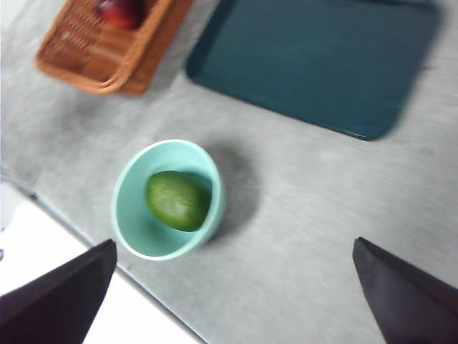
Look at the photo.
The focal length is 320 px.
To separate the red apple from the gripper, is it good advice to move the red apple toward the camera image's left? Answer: yes
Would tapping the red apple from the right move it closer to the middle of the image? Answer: no
